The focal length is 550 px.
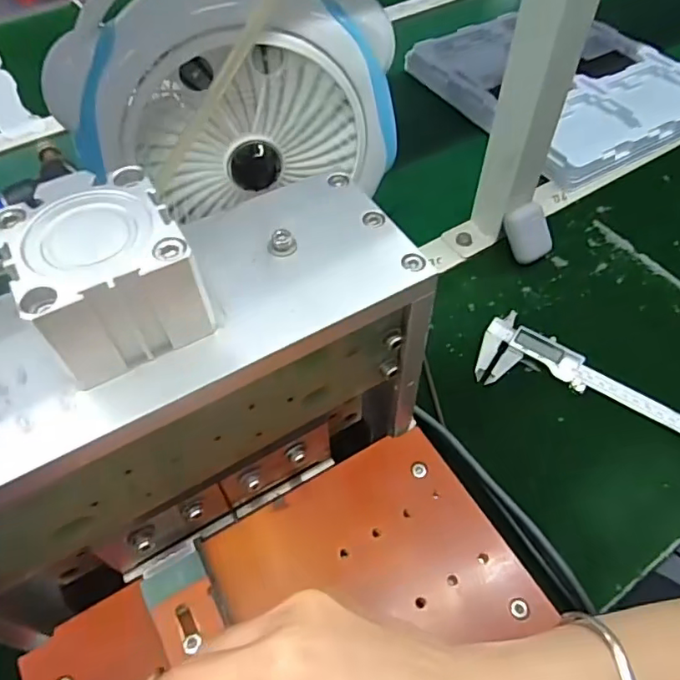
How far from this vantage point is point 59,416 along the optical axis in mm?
188

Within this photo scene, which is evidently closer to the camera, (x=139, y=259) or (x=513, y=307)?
(x=139, y=259)

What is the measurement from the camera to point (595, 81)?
26.96 inches

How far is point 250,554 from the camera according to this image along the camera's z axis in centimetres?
29.0

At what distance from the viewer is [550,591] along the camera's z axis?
37.2 centimetres

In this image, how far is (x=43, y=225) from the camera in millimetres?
182

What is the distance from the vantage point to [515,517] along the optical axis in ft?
1.295

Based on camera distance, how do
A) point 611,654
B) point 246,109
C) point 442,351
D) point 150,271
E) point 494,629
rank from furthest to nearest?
point 442,351 > point 246,109 > point 494,629 > point 611,654 > point 150,271

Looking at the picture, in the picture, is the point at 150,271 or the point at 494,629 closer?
the point at 150,271

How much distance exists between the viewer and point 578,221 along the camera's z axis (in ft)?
1.892

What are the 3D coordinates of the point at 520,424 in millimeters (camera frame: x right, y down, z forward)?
(149, 69, 452)

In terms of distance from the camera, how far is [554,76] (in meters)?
0.422

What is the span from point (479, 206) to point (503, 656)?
1.432 feet

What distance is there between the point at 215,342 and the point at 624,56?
2.519 ft

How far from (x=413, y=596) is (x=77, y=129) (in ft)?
1.229

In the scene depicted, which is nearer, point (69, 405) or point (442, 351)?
point (69, 405)

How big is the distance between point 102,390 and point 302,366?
0.075m

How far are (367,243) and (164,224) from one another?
0.085 meters

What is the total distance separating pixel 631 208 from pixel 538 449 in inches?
14.14

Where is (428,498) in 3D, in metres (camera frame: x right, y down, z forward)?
(0.049, 0.087, 0.306)

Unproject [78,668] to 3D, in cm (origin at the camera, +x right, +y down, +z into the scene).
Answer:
(-12.2, 15.4, 26.4)

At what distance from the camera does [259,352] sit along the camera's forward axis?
20.5cm

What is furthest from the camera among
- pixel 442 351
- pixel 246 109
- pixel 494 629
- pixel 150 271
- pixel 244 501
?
pixel 442 351
